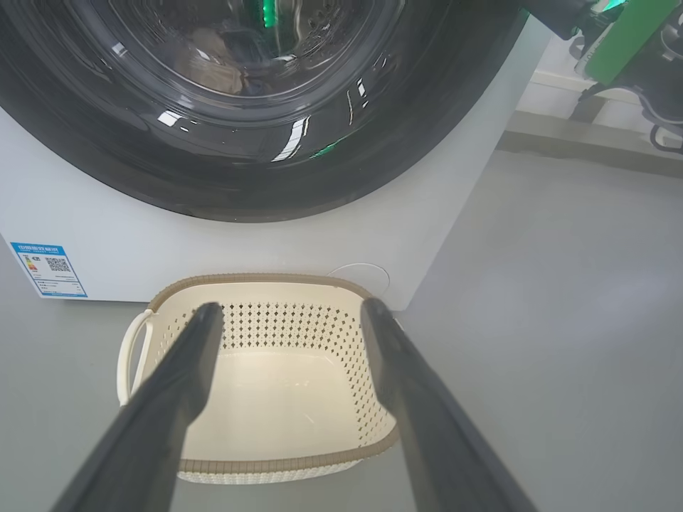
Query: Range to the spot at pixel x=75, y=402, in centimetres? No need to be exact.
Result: ~40 centimetres
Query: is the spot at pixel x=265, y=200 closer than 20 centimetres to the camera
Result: no
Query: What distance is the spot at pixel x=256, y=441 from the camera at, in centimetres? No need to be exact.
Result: ~42 centimetres
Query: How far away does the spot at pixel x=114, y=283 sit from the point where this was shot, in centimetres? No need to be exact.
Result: ~46 centimetres
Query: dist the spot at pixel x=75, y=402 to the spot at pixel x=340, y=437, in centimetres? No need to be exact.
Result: ~33 centimetres
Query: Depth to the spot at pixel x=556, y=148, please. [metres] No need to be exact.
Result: ~1.29 metres
